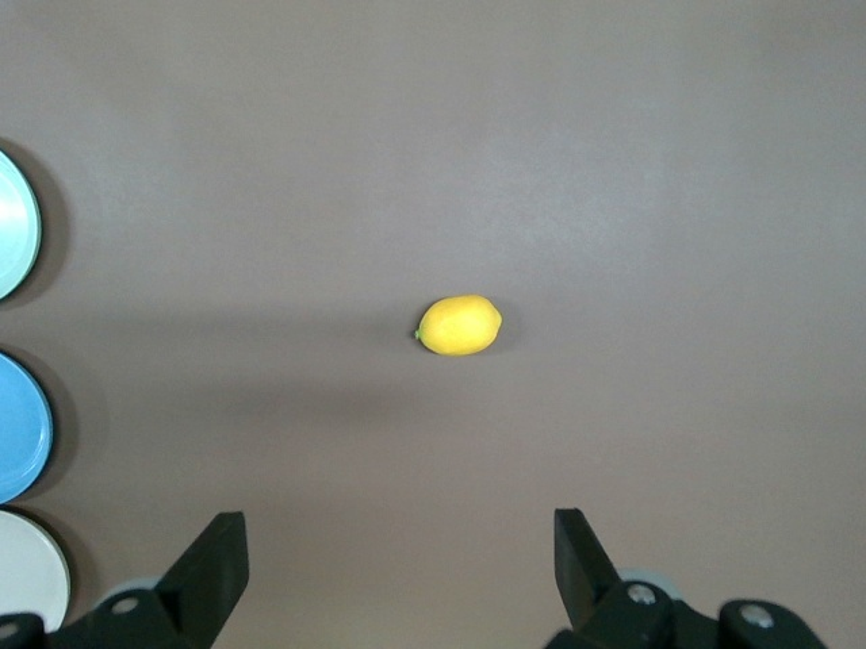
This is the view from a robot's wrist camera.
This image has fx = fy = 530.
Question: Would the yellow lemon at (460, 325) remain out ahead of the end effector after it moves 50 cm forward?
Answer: no

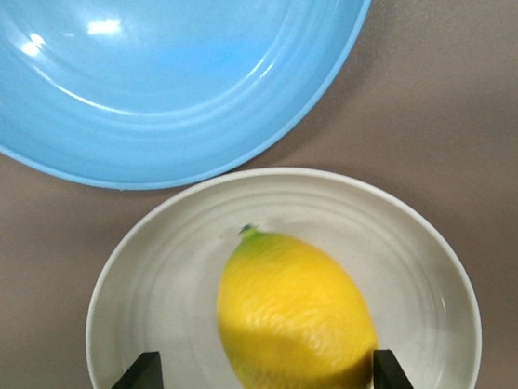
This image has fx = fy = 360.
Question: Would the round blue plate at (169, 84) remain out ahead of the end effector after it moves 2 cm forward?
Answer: no

